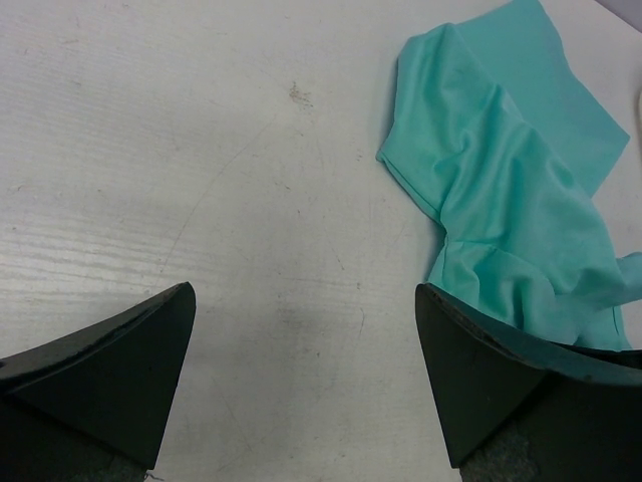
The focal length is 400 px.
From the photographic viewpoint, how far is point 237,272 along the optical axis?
9.12 inches

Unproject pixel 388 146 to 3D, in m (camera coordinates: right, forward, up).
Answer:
(0.050, 0.285, 0.072)

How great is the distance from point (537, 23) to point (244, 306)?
1.312ft

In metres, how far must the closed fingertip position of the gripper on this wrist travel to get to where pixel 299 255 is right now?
0.10

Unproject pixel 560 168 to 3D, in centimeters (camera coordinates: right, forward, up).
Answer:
(17.7, 28.7, 5.7)

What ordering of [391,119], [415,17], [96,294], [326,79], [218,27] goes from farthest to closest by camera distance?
[415,17]
[391,119]
[326,79]
[218,27]
[96,294]

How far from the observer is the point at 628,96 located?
0.48 meters

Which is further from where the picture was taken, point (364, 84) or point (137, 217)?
point (364, 84)

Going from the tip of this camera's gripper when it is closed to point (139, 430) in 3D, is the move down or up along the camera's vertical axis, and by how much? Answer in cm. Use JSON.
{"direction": "down", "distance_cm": 3.2}

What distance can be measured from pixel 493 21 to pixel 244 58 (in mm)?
254

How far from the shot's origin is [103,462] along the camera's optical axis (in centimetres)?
8.7

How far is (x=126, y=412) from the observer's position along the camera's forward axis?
0.319 ft

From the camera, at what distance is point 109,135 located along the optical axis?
0.21 m

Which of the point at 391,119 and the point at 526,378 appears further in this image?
the point at 391,119

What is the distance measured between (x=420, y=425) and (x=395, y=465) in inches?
1.26

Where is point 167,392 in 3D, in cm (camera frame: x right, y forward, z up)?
(-4.7, 12.2, -4.6)

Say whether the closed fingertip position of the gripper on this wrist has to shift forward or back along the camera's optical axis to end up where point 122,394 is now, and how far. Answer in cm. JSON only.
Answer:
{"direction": "back", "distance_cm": 5.4}

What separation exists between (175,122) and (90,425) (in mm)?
185

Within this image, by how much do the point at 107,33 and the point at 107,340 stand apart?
0.20 metres

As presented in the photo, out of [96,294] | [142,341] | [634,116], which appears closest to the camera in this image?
[142,341]

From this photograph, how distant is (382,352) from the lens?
270mm

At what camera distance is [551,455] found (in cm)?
6.5

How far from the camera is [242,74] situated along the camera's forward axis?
25.1 centimetres

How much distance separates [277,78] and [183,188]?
100mm

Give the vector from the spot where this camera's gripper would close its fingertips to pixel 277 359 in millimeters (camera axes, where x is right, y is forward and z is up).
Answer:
(-20, 86, -51)

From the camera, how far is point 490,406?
8.6 cm

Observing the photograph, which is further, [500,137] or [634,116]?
[634,116]
